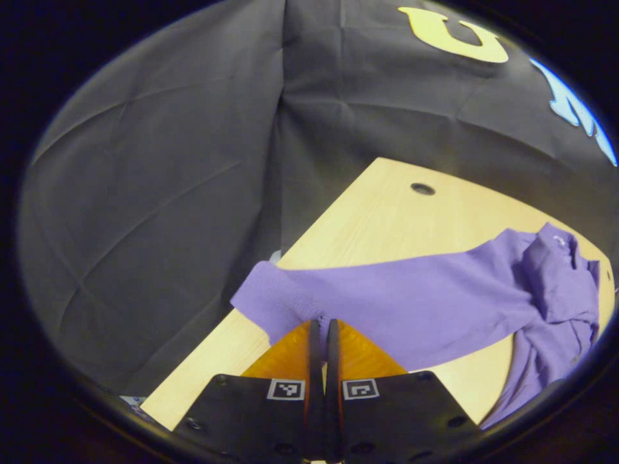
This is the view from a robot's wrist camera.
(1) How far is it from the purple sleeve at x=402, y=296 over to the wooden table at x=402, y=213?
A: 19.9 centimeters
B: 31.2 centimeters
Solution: A
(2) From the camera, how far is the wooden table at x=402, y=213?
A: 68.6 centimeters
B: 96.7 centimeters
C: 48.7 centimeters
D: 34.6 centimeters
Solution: D
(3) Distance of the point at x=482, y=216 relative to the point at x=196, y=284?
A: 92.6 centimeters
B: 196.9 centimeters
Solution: A
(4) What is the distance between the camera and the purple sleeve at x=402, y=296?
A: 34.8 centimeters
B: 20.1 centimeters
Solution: B
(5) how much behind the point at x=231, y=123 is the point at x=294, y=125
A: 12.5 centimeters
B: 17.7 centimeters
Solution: A
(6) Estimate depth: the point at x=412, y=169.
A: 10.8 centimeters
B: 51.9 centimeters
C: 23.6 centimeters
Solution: B
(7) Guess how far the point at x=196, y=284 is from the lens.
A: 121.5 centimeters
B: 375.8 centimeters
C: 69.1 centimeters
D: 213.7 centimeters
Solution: C
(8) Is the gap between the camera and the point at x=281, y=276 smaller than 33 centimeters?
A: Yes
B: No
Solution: A
